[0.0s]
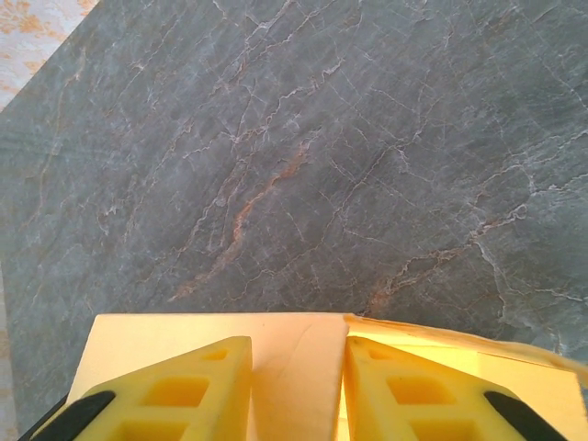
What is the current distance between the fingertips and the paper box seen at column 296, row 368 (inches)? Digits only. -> 0.2
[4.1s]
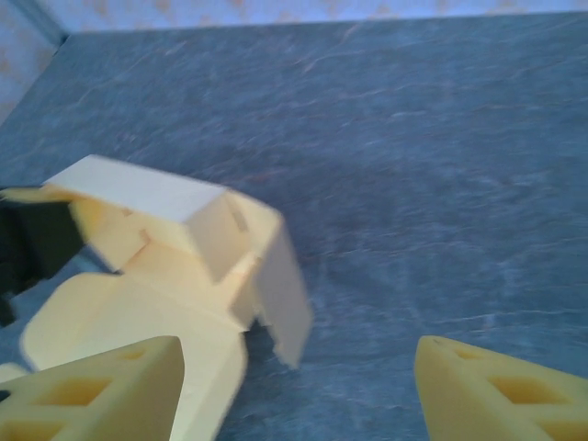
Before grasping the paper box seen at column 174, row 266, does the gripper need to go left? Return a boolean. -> True
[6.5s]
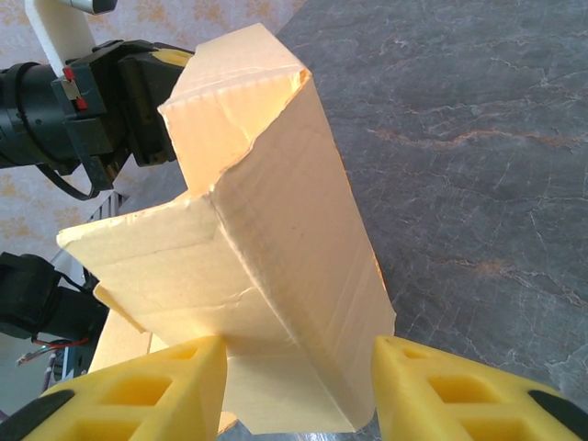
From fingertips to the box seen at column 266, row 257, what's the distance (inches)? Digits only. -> 1.3
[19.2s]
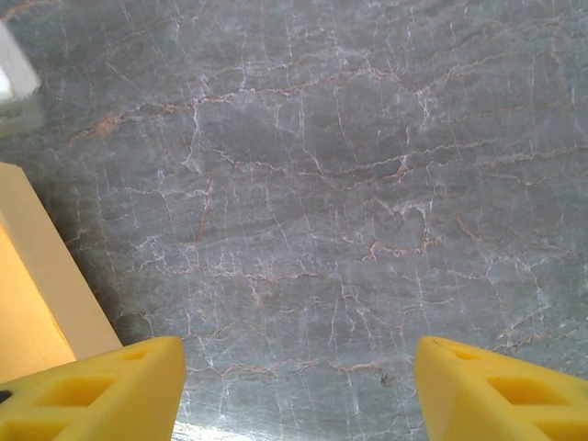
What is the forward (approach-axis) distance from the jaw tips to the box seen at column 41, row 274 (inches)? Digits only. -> 3.5
